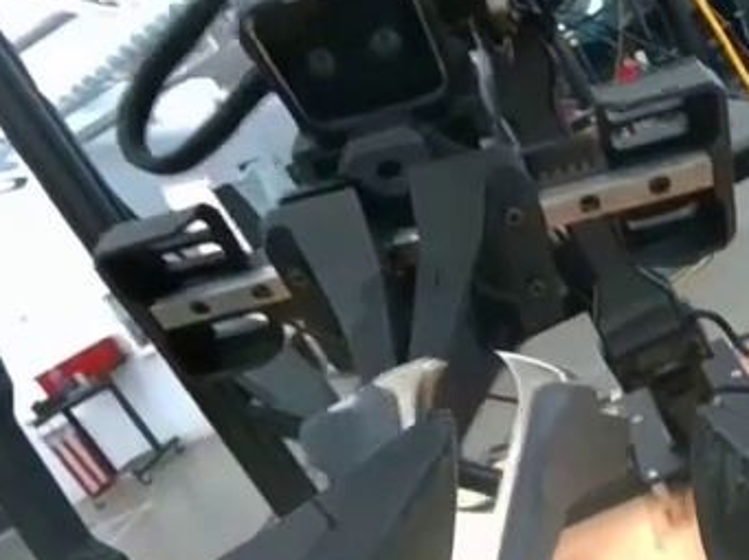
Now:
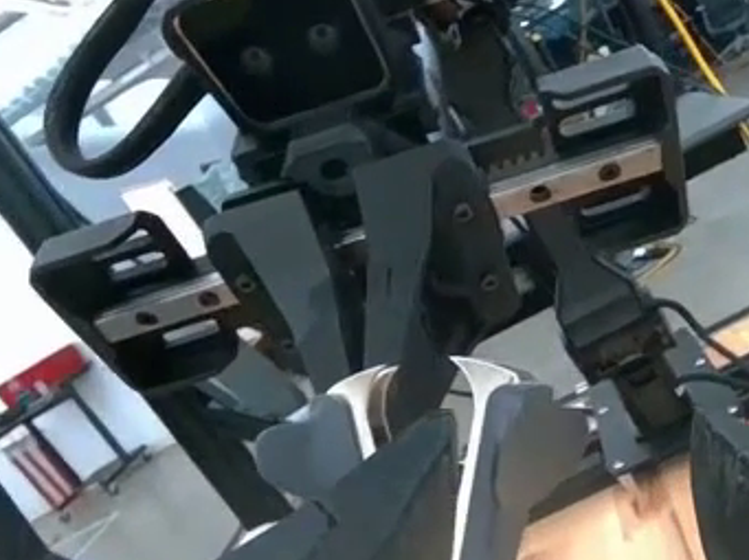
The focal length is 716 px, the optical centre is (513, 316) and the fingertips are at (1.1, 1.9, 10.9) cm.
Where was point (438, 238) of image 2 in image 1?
[488, 241]
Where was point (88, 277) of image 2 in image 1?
[148, 266]
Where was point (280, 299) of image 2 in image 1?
[331, 294]
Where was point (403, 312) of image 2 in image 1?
[450, 312]
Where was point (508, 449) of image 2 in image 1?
[551, 448]
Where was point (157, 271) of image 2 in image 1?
[212, 263]
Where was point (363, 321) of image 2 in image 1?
[411, 319]
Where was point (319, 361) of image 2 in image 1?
[366, 355]
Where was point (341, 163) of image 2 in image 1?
[396, 164]
